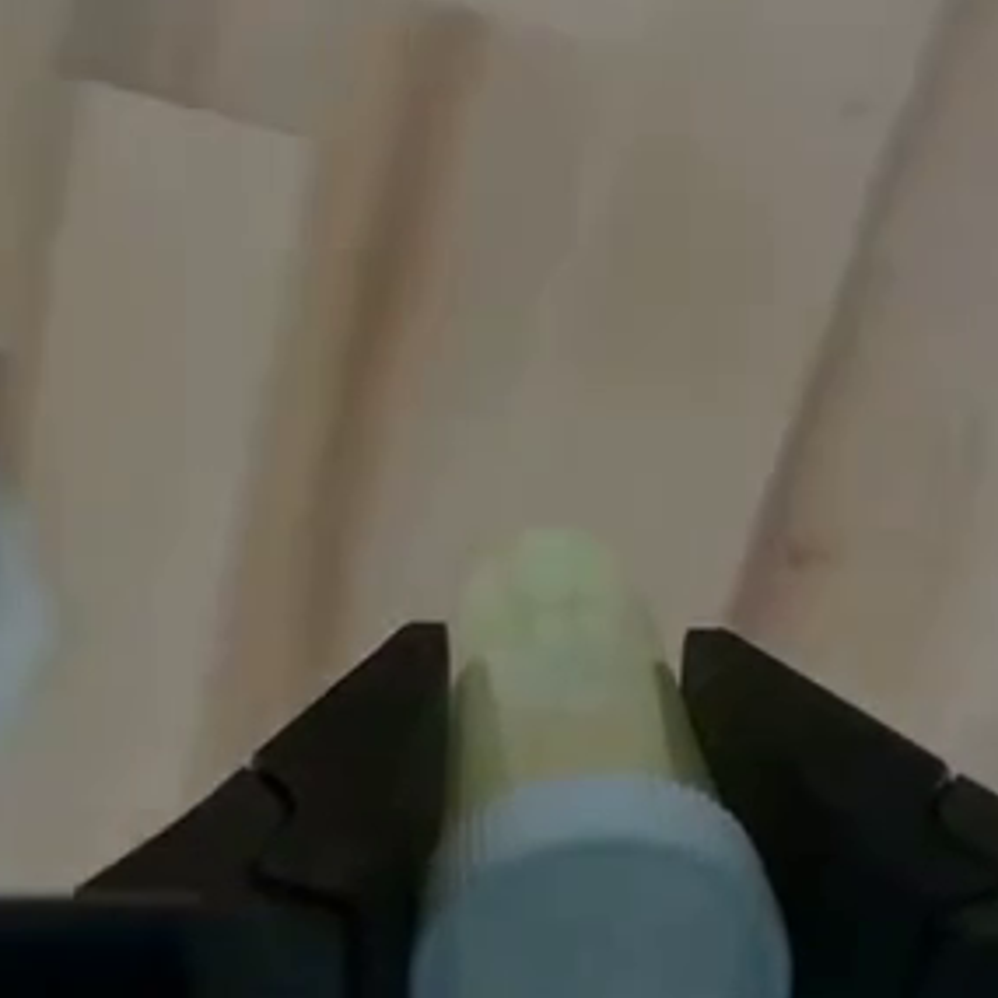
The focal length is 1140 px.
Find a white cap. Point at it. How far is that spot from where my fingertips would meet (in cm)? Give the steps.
Where the fingertips would meet: pixel (578, 695), depth ≈ 11.0 cm
White cap: pixel (600, 964), depth ≈ 7.9 cm
Ahead = object depth - fingertip depth = 7.9 - 11.0 = -3.1 cm
Right of the fingertips ≈ -0.1 cm
Down from the fingertips ≈ 1.3 cm
Total distance = √(ahead² + right² + down²) = √((-3.1)² + (-0.1)² + 1.3²) = 3.4 cm
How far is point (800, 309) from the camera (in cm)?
19.7
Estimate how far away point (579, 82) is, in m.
0.187
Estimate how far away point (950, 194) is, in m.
0.190
